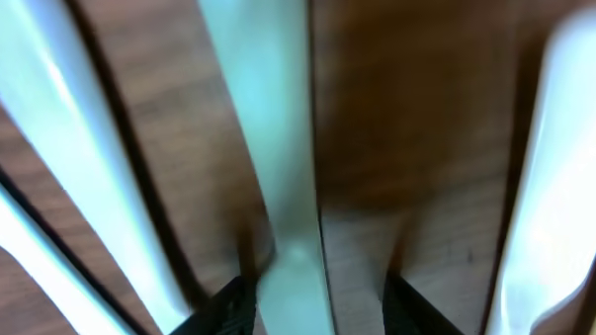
<question>Do you need to move left to be aligned with the white plastic utensil seen at [571, 167]?
a. No
b. Yes</question>
<answer>a.</answer>
<question>Tool frame: the white plastic utensil seen at [571, 167]'s up/down offset from the tool axis?
a. up: 4.3cm
b. down: 4.3cm</question>
<answer>a.</answer>
<question>What distance is the white plastic utensil seen at [571, 167] from the camera at?
a. 0.9cm
b. 3.6cm
c. 1.8cm
d. 7.3cm</question>
<answer>d.</answer>
